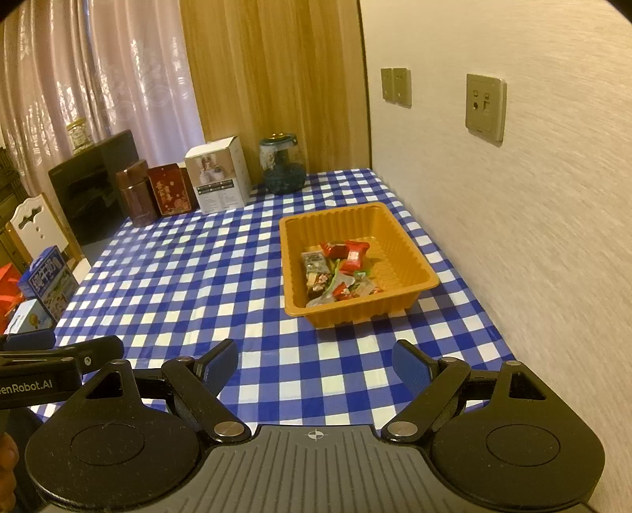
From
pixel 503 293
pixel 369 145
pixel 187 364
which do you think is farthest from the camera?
pixel 369 145

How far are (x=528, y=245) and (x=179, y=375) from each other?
14.96 inches

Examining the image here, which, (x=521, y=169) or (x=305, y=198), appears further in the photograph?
(x=305, y=198)

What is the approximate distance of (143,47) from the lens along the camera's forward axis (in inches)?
44.90

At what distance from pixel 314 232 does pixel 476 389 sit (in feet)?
1.75

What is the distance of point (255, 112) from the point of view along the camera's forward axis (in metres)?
0.78

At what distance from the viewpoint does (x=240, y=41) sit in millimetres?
635

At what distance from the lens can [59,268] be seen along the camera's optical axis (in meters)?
0.87

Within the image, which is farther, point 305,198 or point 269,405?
point 305,198

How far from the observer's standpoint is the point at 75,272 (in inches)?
50.51

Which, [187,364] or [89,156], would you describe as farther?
[89,156]

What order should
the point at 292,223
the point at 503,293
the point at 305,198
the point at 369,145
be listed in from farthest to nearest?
1. the point at 369,145
2. the point at 305,198
3. the point at 292,223
4. the point at 503,293

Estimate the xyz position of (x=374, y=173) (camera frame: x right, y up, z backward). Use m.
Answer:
(0.203, 0.323, -0.923)

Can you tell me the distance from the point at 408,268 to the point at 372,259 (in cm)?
9.9

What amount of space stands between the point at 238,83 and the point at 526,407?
92.1cm

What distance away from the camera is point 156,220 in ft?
2.73

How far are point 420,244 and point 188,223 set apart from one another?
61.3 cm

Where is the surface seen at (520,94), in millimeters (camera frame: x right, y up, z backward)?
(240, 206, -232)

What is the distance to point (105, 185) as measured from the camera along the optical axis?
2.926ft

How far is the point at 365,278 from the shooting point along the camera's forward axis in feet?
1.59

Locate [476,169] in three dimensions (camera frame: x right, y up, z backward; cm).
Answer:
(24.5, 15.3, -37.7)

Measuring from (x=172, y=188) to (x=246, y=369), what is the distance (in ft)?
2.08

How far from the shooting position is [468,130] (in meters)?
0.37
